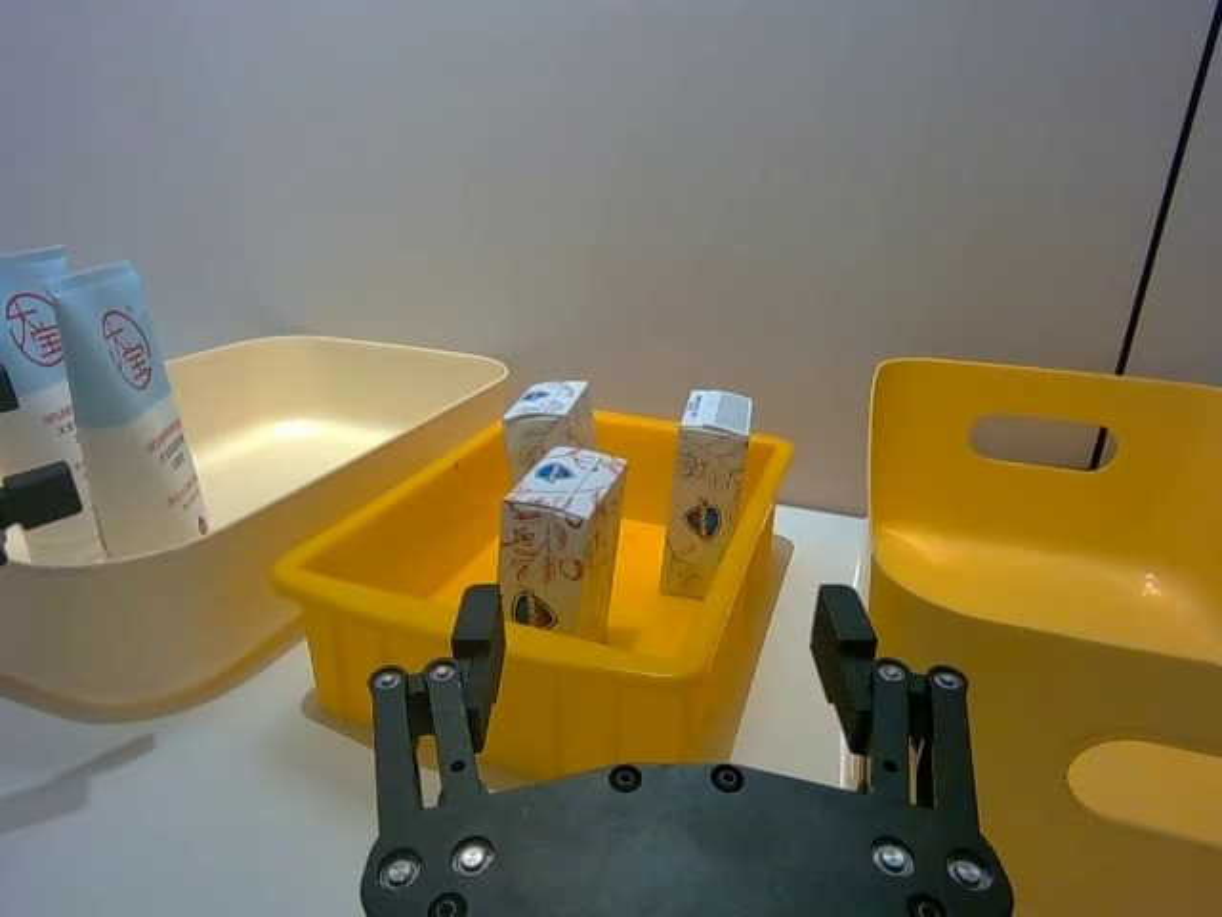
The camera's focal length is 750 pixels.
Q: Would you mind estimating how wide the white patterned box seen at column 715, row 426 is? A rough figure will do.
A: A gripper closing on the white patterned box seen at column 715, row 426 needs an opening of about 3 centimetres.
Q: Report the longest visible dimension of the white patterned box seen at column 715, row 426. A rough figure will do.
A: The physical length of the white patterned box seen at column 715, row 426 comes to roughly 11 centimetres.
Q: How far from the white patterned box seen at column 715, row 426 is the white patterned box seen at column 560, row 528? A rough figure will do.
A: The direct distance between the white patterned box seen at column 560, row 528 and the white patterned box seen at column 715, row 426 works out to 12 centimetres.
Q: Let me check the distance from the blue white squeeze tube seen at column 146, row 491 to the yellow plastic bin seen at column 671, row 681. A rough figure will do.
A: distance from the blue white squeeze tube seen at column 146, row 491 to the yellow plastic bin seen at column 671, row 681 is roughly 29 centimetres
